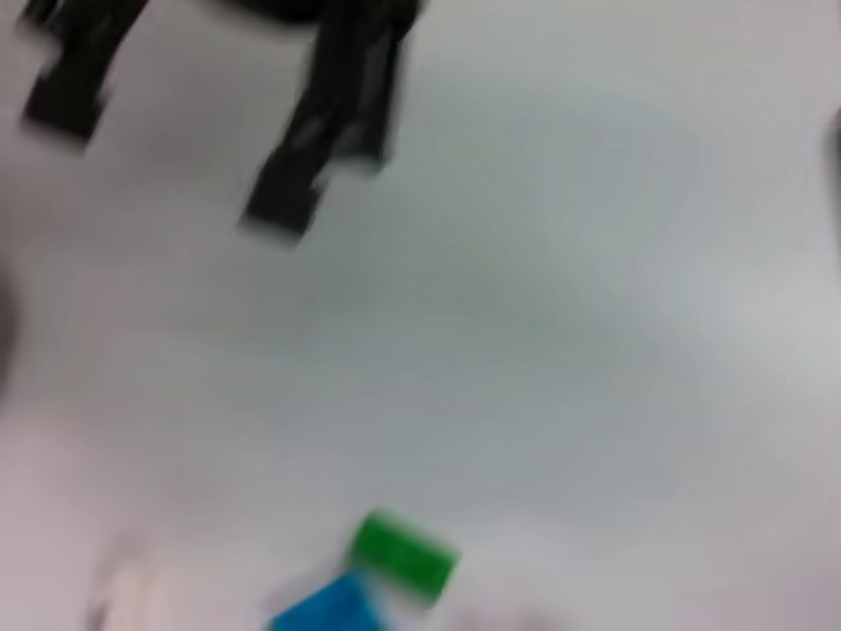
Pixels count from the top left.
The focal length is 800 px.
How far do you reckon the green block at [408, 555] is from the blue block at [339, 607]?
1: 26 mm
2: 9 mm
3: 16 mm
1
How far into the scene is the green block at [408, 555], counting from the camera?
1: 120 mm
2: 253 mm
2
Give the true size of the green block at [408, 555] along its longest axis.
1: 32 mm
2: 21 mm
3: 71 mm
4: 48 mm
1
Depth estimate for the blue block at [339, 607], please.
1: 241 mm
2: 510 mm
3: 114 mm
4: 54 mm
1
